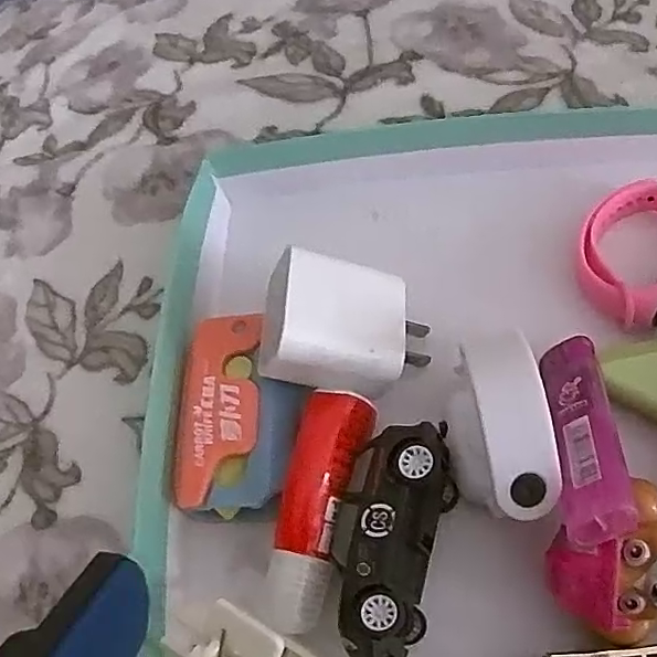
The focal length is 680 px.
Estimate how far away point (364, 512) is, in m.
0.188
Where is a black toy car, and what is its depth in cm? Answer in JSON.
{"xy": [395, 549], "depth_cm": 18.1}
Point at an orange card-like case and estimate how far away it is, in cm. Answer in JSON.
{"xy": [219, 427], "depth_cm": 21.4}
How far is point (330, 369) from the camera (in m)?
0.211
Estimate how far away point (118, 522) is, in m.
0.227
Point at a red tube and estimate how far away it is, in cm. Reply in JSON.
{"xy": [318, 483], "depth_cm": 19.9}
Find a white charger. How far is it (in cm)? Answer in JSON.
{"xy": [335, 317], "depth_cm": 21.1}
